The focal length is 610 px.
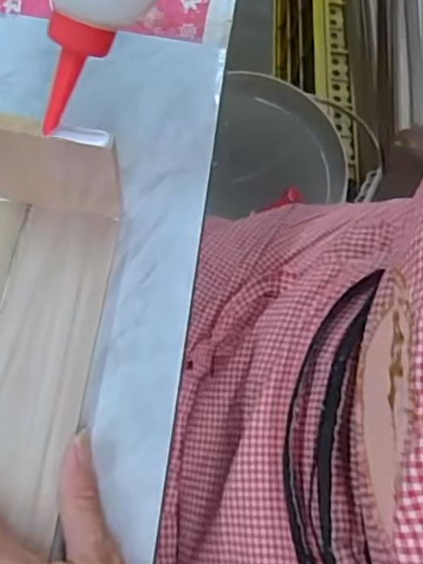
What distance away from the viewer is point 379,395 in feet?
0.938

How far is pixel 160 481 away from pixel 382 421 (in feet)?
0.452

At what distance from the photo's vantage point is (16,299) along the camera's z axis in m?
0.360

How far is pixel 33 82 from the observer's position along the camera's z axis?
39.9 cm

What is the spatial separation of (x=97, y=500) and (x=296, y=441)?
0.114 m

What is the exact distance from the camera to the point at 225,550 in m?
0.396

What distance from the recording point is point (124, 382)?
0.367 m

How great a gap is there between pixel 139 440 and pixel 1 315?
0.105 m

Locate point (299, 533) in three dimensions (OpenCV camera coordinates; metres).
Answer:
(0.045, 0.126, 0.360)

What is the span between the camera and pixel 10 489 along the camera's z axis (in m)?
0.342

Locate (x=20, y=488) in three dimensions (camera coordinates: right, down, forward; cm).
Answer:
(-10.1, 10.3, 34.2)

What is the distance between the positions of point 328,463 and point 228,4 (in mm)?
328

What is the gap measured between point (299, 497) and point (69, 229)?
198 mm

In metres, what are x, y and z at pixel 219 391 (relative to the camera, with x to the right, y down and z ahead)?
(0.004, 0.070, 0.444)

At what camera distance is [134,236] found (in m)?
0.388

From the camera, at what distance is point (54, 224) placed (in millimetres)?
372

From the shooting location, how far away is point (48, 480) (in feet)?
1.138
